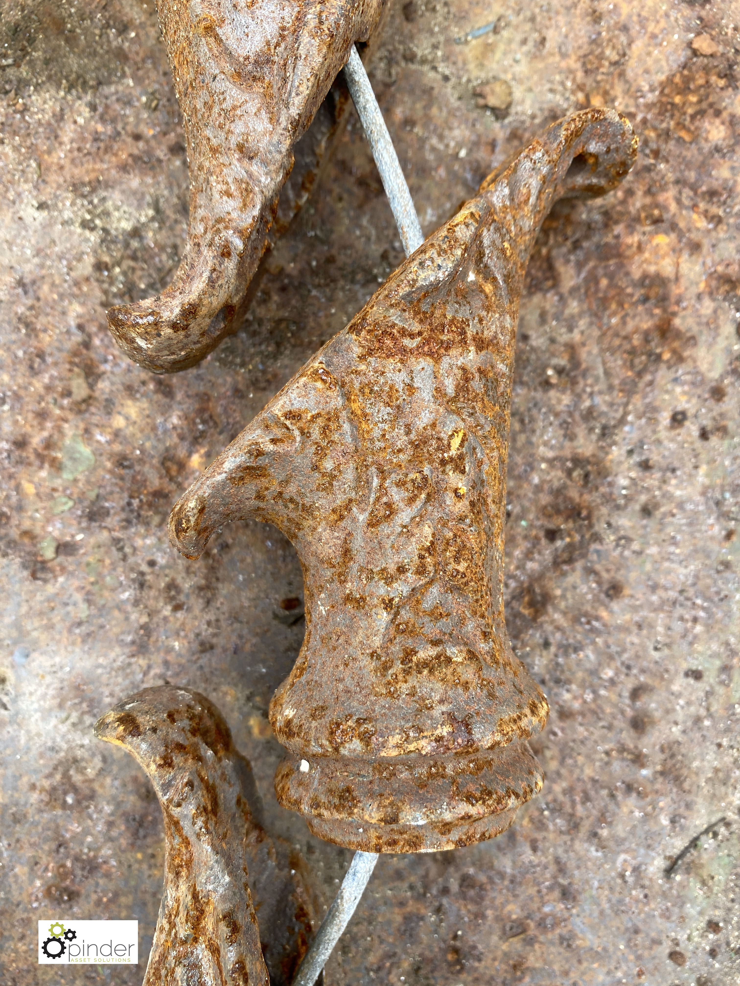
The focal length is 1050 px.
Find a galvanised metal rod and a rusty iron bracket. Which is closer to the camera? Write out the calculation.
Galvanised metal rod: pixel (384, 154), depth ≈ 27.1 cm
Rusty iron bracket: pixel (407, 529), depth ≈ 23.6 cm
Depths: 23.6 < 27.1
Closer: rusty iron bracket
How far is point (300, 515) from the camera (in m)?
0.243
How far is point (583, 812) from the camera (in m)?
0.297
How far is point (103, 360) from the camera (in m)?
0.290
